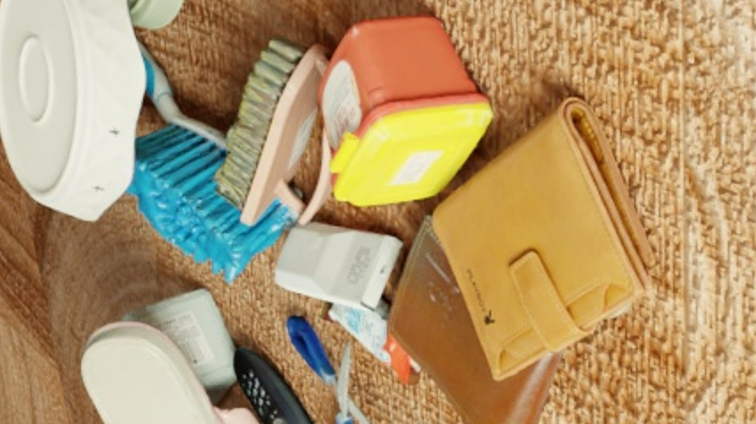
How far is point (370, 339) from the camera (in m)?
1.037
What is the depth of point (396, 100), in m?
0.856
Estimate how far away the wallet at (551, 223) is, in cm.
83.7
